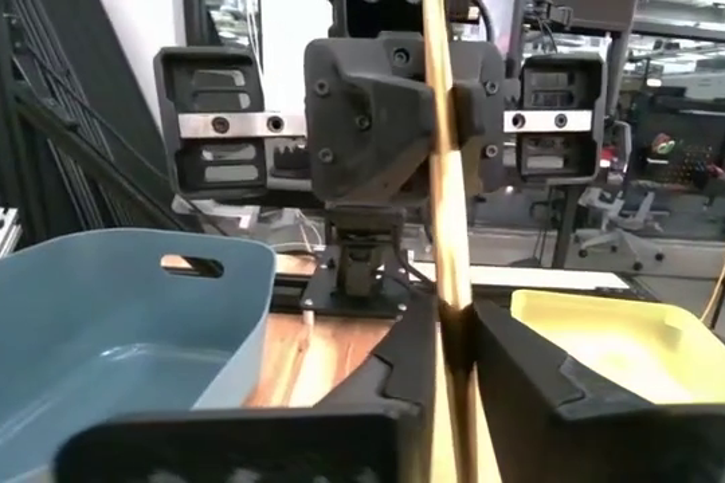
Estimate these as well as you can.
Prompt: How much lateral travel brings the tool tip in line with the thin gold-tan strip at pixel [441, 175]? Roughly is fine.
Response: To line the gripper up with the thin gold-tan strip at pixel [441, 175], it needs to move 6 mm left.

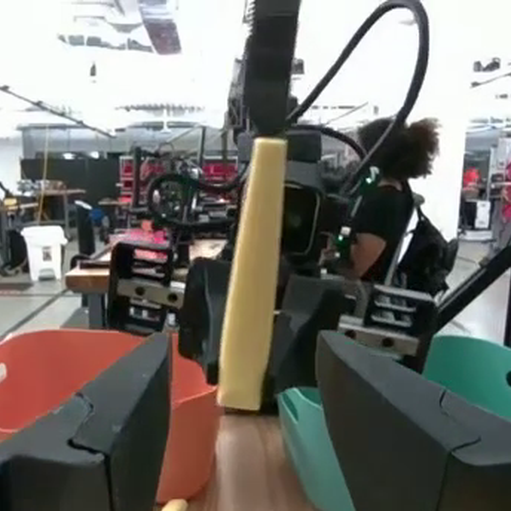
Prompt: How much lateral travel brings the tool tip in line with the utensil at pixel [250, 282]? Roughly is fine.
Response: To line the gripper up with the utensil at pixel [250, 282], it needs to move 8 mm right.

